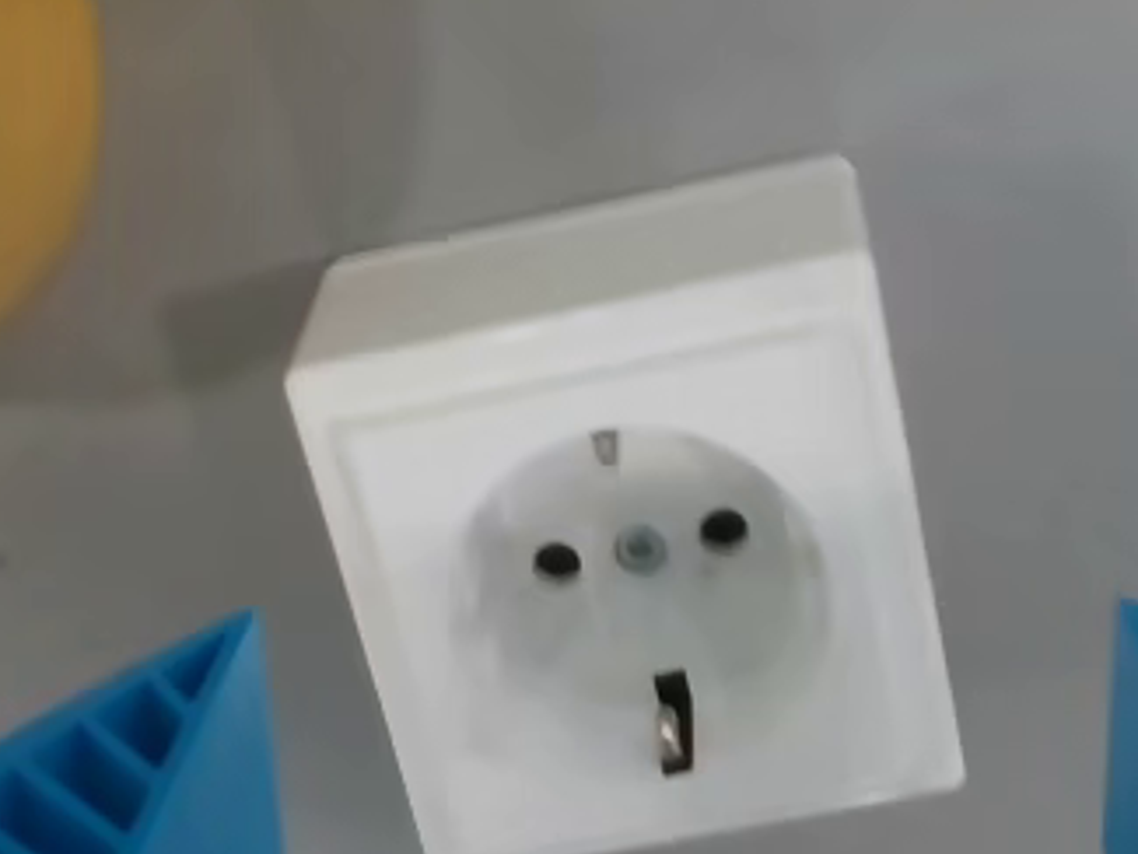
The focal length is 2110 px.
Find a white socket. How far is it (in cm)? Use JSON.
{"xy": [607, 439], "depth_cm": 21.8}
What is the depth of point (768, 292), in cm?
21.1
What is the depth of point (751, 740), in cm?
22.8
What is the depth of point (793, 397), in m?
0.213
